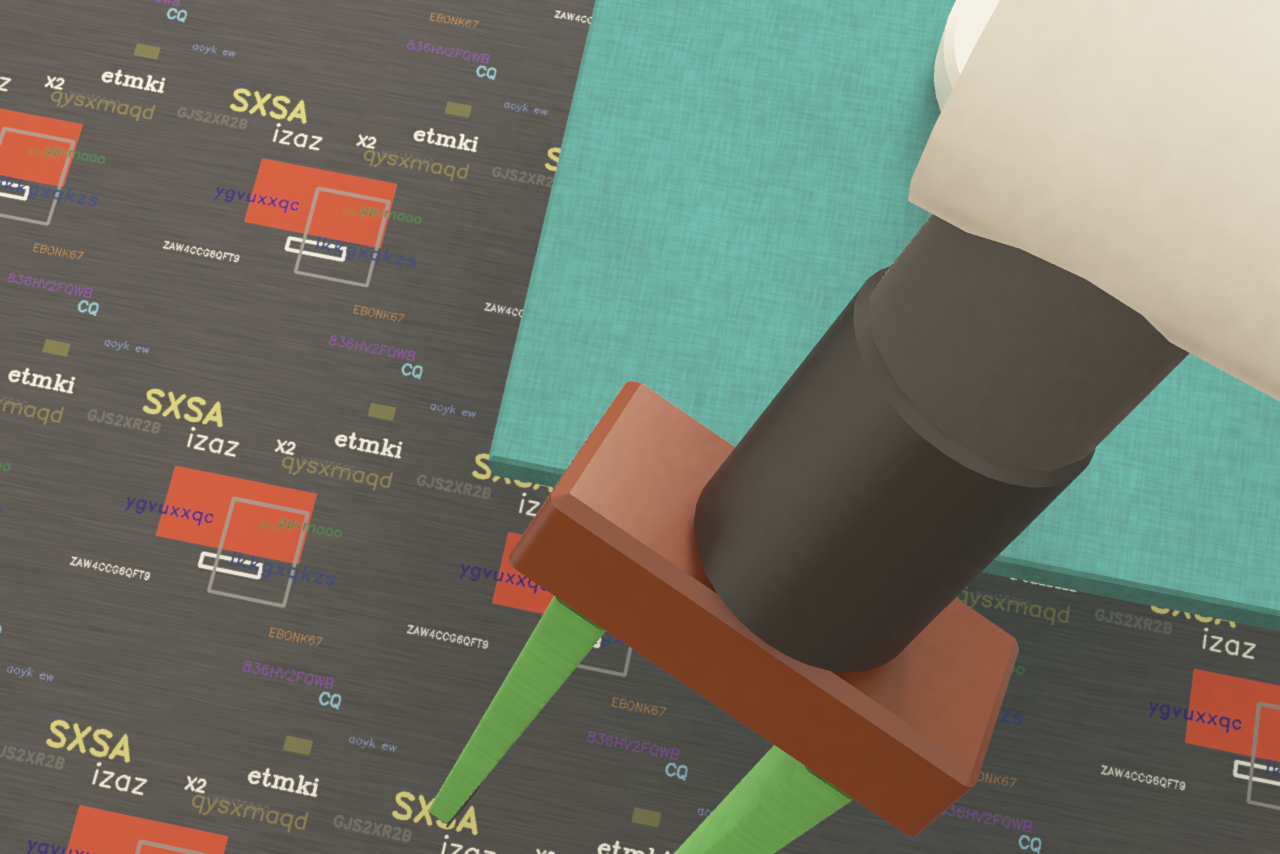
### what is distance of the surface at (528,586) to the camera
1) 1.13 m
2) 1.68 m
2) 1.68 m

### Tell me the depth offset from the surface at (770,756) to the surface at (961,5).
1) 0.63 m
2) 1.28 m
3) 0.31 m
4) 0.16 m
3) 0.31 m

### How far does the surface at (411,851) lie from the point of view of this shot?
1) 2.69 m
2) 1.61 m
2) 1.61 m

